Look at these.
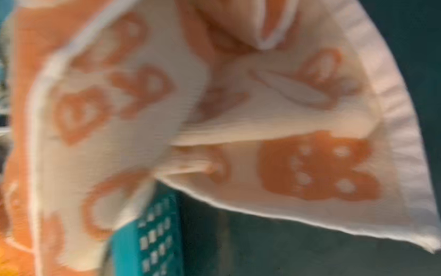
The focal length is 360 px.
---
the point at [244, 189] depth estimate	0.16 metres
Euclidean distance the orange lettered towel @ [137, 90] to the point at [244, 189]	0.06 metres
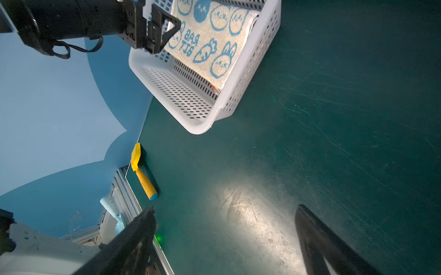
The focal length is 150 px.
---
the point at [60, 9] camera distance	0.17 metres
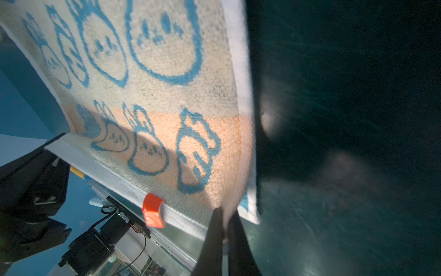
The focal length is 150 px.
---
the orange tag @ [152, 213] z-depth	0.12 metres
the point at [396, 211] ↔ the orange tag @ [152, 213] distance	0.14 metres
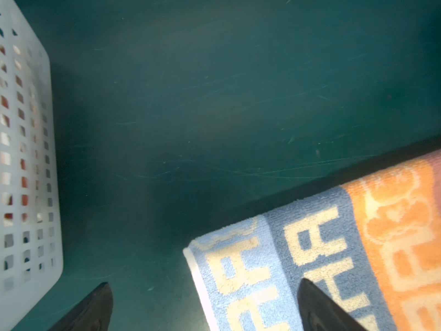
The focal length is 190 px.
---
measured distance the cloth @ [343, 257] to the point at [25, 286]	0.22 metres
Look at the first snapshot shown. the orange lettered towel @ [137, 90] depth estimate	0.13 metres
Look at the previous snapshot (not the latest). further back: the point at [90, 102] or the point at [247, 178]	the point at [90, 102]
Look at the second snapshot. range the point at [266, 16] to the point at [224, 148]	0.23 metres
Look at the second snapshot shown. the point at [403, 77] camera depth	0.19 metres
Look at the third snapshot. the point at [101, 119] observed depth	0.16 metres
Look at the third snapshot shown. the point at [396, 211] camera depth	0.07 metres
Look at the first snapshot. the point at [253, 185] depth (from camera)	0.16 metres
